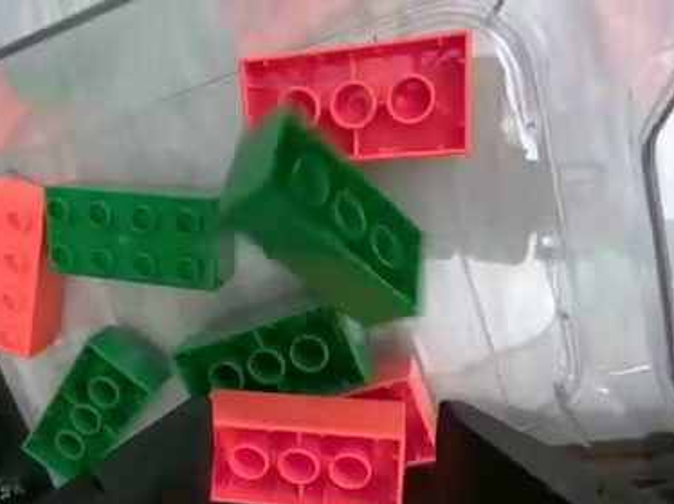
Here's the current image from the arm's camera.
**Question:** In a left-right mirrored copy of the photo, which side of the long green brick at (119,371) is the red block at (379,92) on, left or right? Return JSON.
**Answer:** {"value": "left"}

**Question:** If the red block at (379,92) is going to bump into the long green brick at (119,371) by moving sideways, it has to move which way in the picture, left or right? Return JSON.
**Answer:** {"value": "left"}

**Question:** In a coordinate system for this image where y increases upward, would the red block at (379,92) get a higher y value than the long green brick at (119,371)? Return JSON.
**Answer:** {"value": "yes"}

